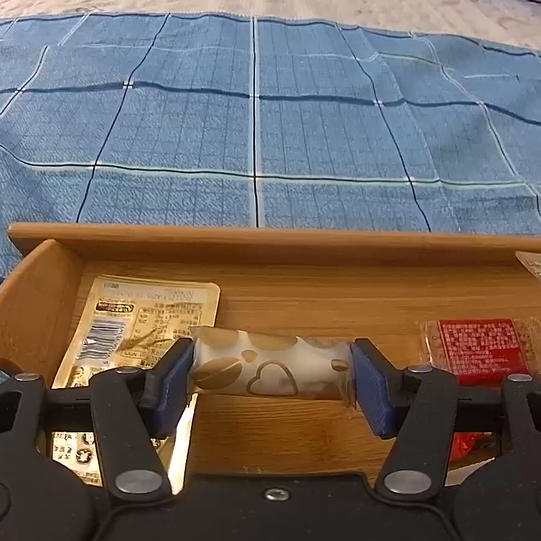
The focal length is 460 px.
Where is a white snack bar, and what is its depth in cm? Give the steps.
Pixel: (267, 370)
Opposite edges: (270, 396), (274, 335)
Apparent span = sqrt((274 - 270)^2 + (396 - 335)^2) = 61 px
Physical span ≈ 2.0 cm
Distance from the camera = focal length * physical span / apparent span = 460 * 2.0 / 61 = 15.1 cm
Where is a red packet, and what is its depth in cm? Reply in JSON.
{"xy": [479, 349], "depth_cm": 20.3}
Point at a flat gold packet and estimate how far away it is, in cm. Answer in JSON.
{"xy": [138, 312], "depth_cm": 20.7}
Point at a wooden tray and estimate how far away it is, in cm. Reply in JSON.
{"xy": [310, 244], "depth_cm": 23.2}
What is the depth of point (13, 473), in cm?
5.5
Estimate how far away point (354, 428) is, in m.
0.180
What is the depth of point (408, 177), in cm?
31.6
